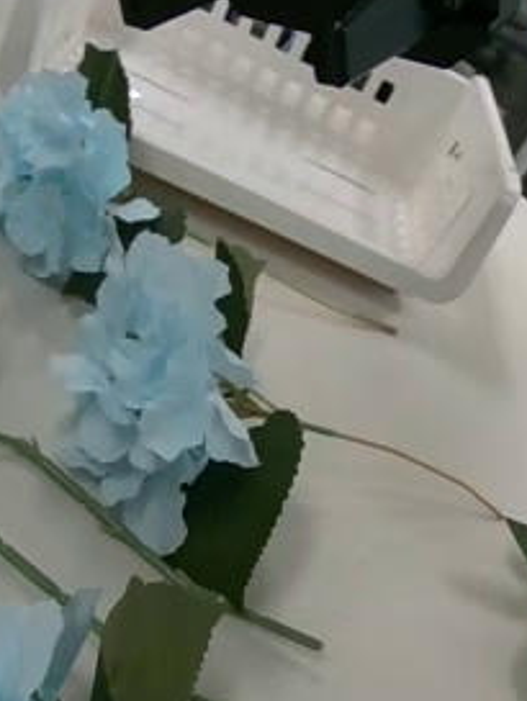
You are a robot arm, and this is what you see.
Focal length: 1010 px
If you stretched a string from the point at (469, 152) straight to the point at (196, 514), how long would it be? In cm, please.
49.6cm
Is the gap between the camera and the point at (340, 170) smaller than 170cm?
Yes
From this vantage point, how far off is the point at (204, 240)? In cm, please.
71.4cm
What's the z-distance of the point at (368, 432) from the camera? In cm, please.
61.7cm
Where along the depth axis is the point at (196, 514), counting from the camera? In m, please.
0.443m
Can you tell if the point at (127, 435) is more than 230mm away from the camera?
Yes
